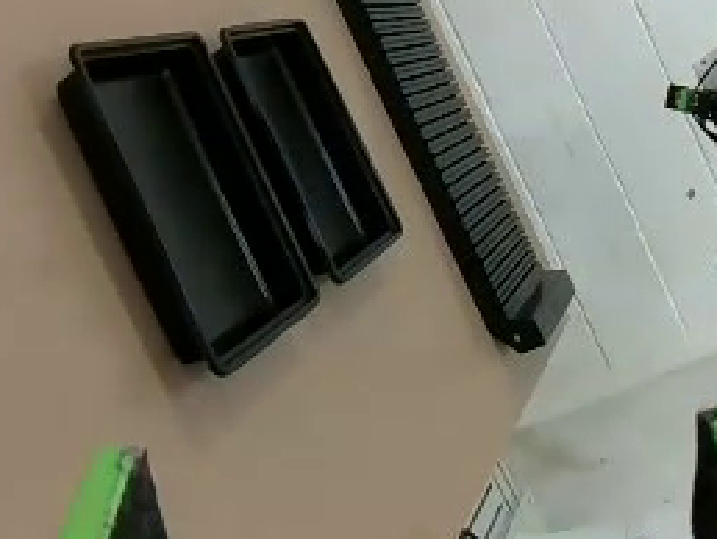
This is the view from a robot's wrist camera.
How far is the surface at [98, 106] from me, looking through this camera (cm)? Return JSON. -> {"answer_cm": 50.8}
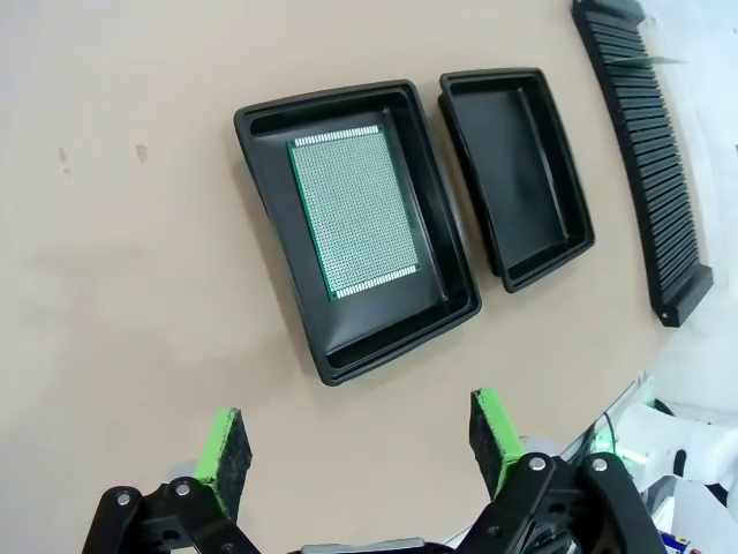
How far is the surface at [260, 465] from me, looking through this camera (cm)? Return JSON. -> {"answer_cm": 27.6}
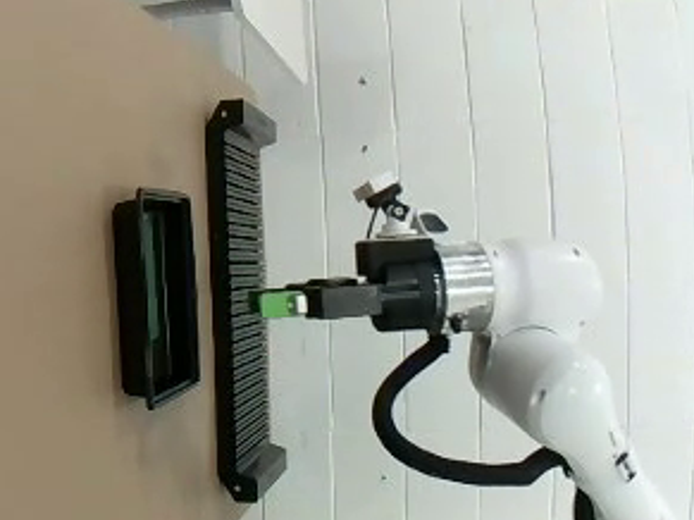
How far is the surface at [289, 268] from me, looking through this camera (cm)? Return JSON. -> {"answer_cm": 222.0}
